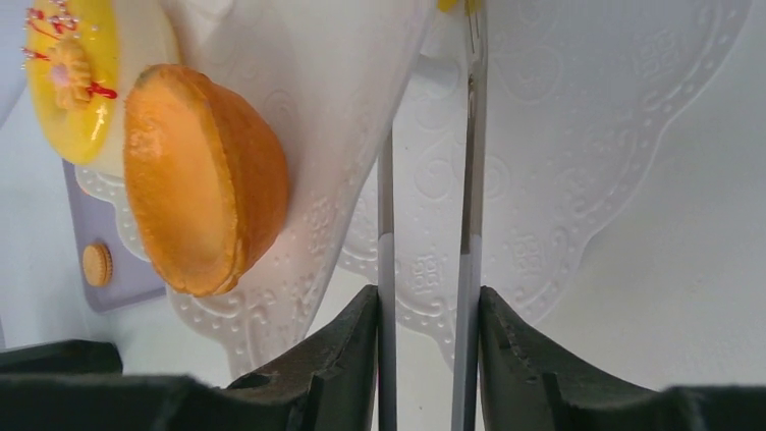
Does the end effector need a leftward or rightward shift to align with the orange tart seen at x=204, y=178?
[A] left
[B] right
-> [A]
